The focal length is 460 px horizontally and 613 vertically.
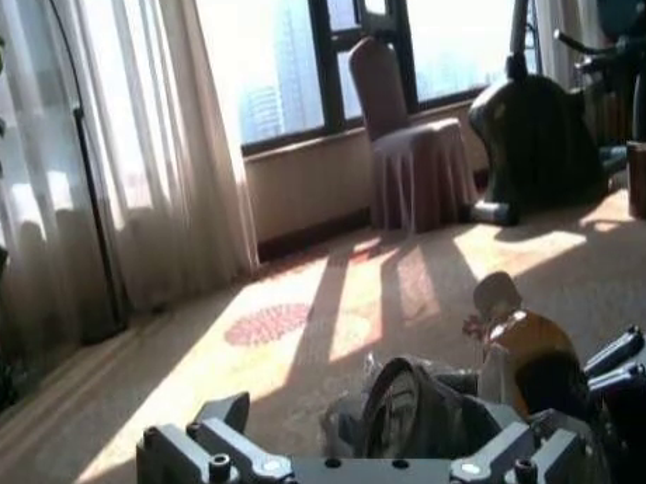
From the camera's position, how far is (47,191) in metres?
2.225

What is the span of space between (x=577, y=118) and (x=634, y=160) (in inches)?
29.18

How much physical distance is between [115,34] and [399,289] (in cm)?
169.2

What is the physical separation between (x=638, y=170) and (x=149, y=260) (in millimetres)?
2306

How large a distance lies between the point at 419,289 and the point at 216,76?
55.46 inches

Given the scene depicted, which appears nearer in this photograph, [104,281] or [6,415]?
[6,415]

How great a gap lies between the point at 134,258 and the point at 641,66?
120.96 inches

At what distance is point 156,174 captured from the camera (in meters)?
2.372

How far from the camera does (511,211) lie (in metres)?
2.217

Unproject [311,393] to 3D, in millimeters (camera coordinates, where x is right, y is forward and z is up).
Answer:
(-32, 1227, -308)

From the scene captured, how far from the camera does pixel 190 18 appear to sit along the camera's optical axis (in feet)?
7.789

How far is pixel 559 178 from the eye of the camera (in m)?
2.508

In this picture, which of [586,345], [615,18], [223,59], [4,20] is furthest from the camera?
[615,18]

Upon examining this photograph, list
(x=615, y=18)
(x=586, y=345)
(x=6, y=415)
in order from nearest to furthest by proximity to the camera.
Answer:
(x=586, y=345)
(x=6, y=415)
(x=615, y=18)

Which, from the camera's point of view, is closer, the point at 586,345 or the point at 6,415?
the point at 586,345

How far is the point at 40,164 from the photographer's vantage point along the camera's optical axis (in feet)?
7.244

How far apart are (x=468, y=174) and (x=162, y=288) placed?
1778mm

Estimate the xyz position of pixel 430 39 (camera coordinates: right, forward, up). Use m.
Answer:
(0.774, 3.274, 1.090)

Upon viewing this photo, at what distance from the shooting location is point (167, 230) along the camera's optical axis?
2.396 meters

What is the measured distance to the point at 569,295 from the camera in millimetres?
1401

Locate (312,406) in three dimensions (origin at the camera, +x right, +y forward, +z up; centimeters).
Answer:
(-2.7, 117.8, -32.1)

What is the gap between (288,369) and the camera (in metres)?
1.384

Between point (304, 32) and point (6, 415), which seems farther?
point (304, 32)
